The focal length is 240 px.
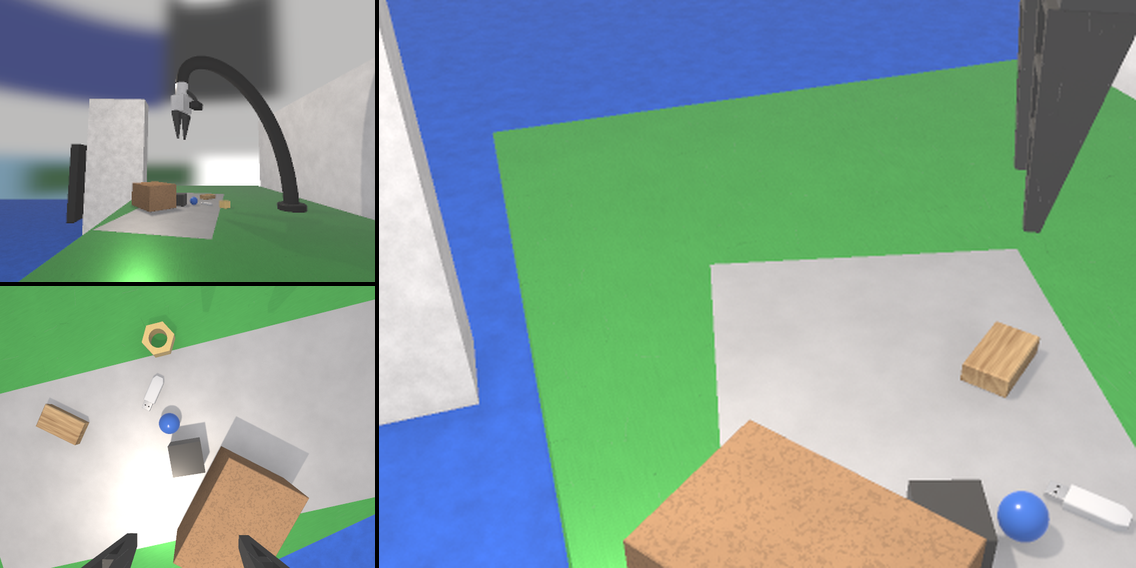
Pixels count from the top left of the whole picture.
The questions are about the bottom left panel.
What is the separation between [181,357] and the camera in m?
0.341

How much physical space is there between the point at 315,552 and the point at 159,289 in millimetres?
1263

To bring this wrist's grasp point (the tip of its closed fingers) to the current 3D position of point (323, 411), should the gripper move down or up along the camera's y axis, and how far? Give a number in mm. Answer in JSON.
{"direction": "up", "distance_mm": 74}

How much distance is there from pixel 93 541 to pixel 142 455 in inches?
6.03

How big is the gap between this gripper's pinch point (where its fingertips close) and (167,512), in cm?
26.2

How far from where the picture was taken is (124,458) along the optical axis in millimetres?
355

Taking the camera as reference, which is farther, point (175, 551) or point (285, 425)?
point (285, 425)

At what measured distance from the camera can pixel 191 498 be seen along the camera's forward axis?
35.8 cm

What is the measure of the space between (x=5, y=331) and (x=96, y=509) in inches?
11.32

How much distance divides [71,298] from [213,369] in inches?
8.74

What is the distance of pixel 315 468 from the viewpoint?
13.77 inches

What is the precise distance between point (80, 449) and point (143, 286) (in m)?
0.247

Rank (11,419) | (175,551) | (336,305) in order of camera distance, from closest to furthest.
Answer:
(175,551) < (336,305) < (11,419)

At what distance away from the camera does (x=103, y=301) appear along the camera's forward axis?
1.105 ft

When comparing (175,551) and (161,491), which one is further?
(161,491)

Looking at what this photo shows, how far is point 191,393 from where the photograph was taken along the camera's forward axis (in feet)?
1.131

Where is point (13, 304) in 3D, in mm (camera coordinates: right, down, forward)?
(-245, -172, 340)

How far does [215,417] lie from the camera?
1.138ft

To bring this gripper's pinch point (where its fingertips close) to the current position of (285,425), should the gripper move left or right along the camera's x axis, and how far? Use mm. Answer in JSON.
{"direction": "right", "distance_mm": 140}

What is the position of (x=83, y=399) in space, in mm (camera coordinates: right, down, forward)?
(-151, -40, 349)

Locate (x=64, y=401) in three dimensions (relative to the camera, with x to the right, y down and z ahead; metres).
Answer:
(-0.178, -0.037, 0.350)

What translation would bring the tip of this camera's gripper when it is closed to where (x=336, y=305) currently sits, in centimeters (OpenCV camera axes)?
(20.4, -21.8, 22.0)

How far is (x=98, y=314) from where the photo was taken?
13.33 inches

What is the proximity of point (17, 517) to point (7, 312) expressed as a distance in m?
0.299

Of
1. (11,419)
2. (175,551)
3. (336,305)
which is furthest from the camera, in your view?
(11,419)

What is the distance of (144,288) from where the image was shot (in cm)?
33.4

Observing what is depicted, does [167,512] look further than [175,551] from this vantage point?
Yes
